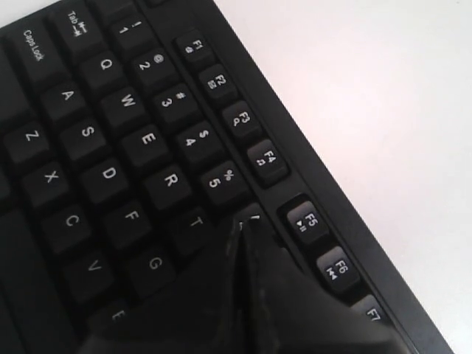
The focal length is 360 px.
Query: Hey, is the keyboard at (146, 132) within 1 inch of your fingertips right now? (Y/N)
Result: N.
